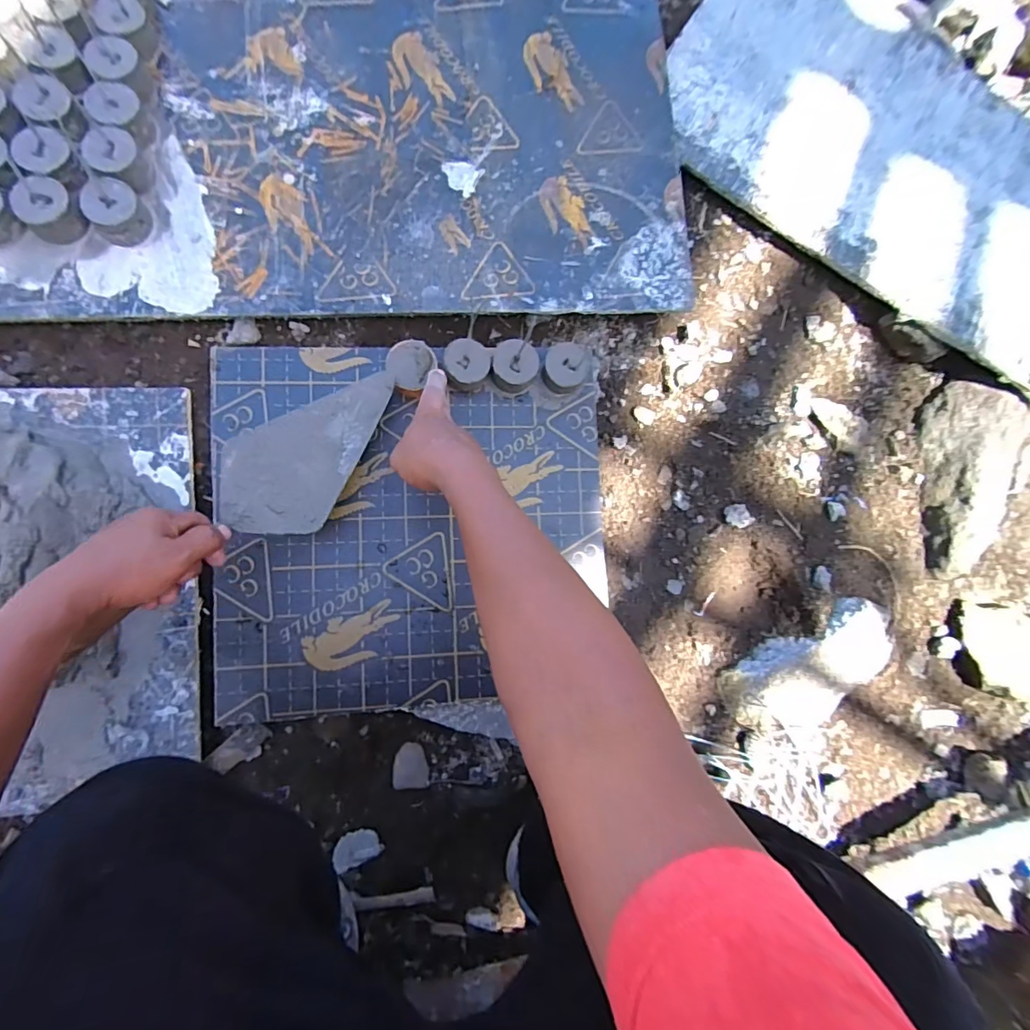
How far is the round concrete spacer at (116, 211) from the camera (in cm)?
53.6
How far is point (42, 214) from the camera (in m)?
0.510
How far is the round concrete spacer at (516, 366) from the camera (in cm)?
59.1
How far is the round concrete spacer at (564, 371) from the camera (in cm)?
59.4
